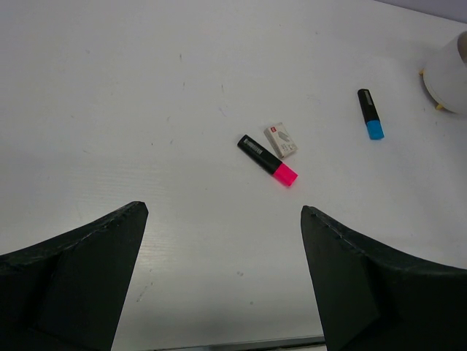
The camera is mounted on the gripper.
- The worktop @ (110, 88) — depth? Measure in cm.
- 42.7 centimeters
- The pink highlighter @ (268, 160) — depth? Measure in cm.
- 43.9 centimeters
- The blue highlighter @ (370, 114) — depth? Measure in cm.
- 53.1 centimeters
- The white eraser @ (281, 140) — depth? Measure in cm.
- 45.8 centimeters
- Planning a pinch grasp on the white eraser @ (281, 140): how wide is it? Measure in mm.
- 34 millimeters
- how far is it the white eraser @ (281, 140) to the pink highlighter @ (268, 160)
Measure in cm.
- 4.5 centimeters
